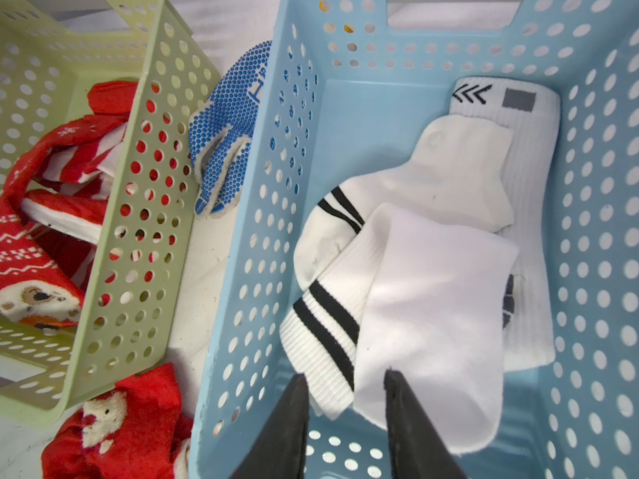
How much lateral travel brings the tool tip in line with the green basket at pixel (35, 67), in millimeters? About 322 mm left, I think.
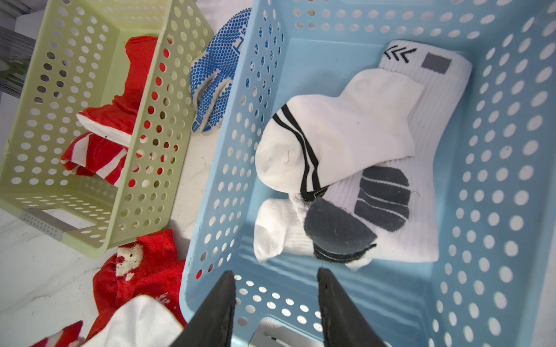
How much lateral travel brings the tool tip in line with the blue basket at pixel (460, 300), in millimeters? About 137 mm right, I think.
